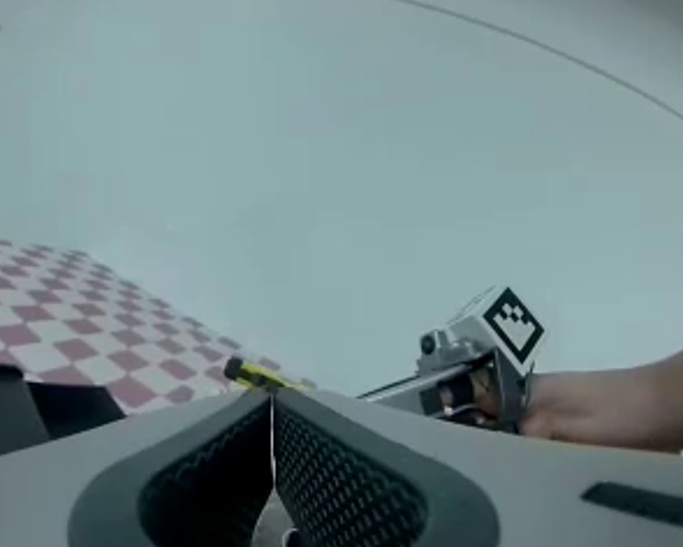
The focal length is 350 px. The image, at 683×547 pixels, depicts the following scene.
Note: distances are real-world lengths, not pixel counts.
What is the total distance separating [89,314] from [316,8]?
1302 mm

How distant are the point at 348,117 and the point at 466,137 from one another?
1.305ft

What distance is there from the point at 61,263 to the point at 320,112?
3.248 ft

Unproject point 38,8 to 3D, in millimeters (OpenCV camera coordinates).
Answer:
(-1665, -1460, 1136)

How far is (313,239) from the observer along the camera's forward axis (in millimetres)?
1098

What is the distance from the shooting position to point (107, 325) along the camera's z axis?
2.297ft

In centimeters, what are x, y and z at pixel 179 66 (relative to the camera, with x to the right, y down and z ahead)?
(-61.6, -80.6, 110.8)

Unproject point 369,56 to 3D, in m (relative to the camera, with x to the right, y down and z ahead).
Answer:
(0.123, -0.754, 1.097)

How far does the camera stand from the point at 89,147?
1.115 m

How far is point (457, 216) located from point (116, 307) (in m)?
1.036

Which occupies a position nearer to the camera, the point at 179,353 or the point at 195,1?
the point at 179,353

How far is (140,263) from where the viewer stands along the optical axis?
1.109 metres

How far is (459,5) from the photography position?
110.0cm

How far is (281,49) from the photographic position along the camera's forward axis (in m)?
1.101

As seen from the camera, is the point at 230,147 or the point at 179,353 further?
the point at 230,147

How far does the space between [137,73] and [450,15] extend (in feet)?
4.180

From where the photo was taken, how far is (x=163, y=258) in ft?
3.633

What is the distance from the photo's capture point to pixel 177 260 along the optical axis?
3.628ft

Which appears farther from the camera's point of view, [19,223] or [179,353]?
[19,223]

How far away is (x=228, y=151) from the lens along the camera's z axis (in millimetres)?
1102

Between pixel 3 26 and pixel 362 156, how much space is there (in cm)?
230.5
